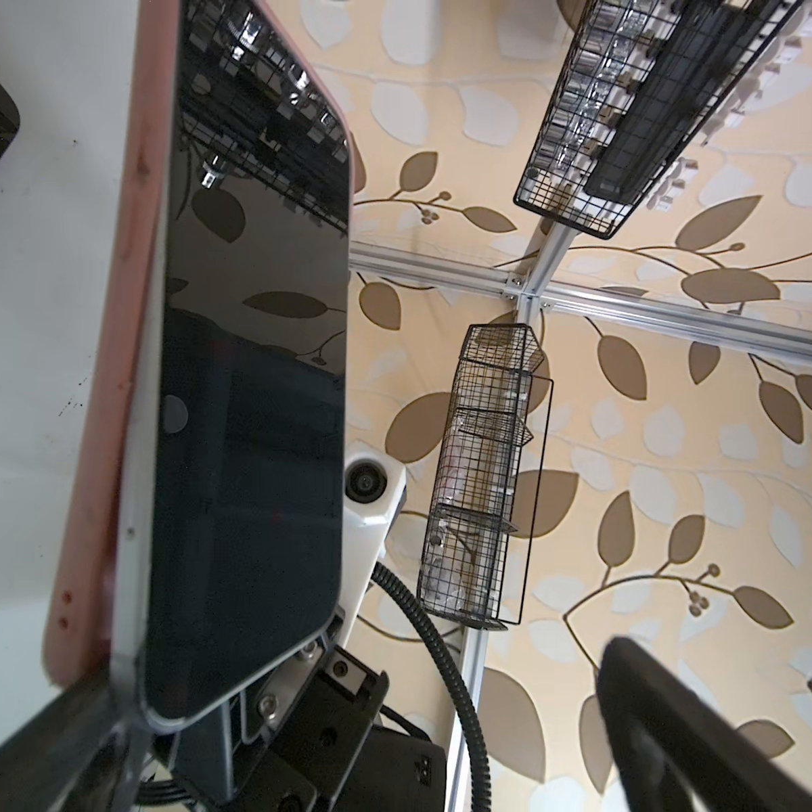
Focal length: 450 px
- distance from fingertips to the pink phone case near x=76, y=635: 5.6 cm
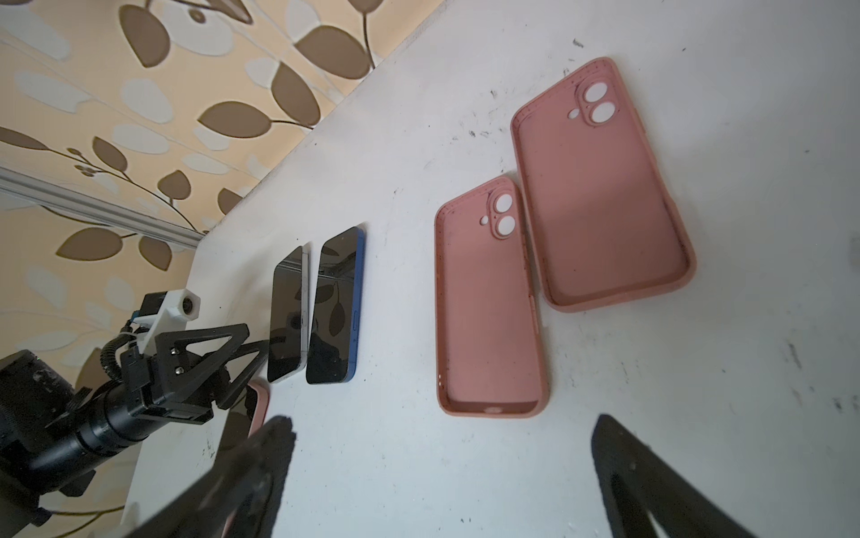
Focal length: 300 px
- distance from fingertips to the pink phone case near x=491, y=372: 10.4 cm
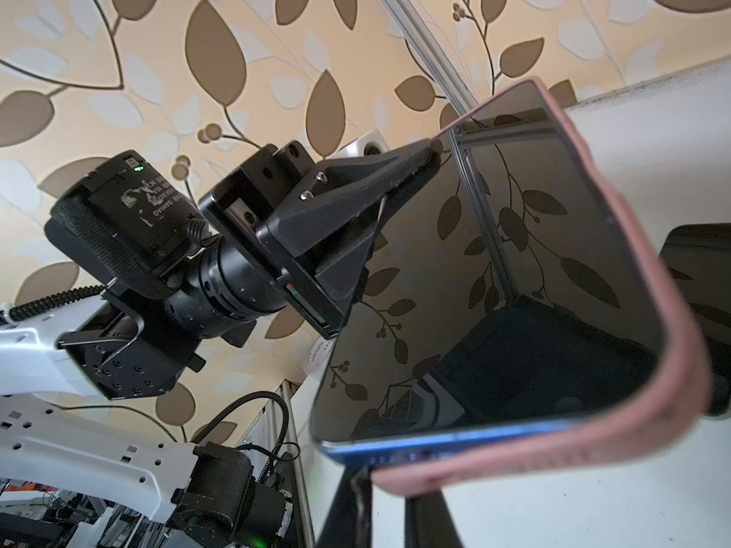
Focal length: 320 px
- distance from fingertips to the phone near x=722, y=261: 30.2 cm
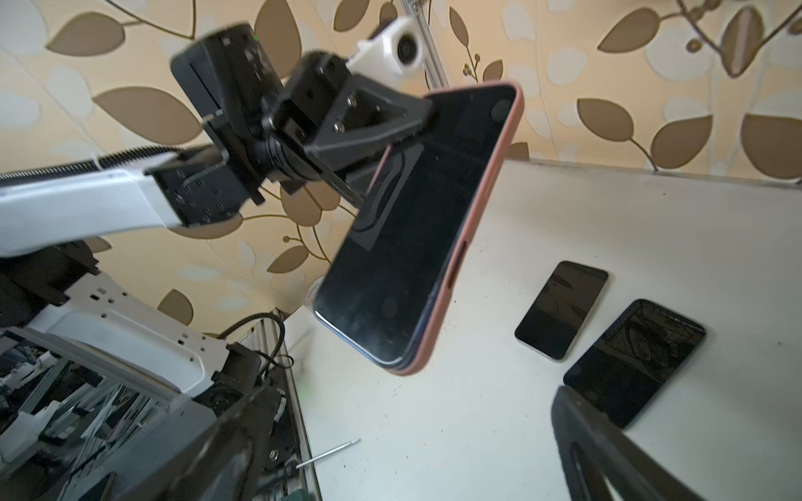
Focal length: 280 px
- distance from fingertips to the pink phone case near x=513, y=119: 12.6 cm
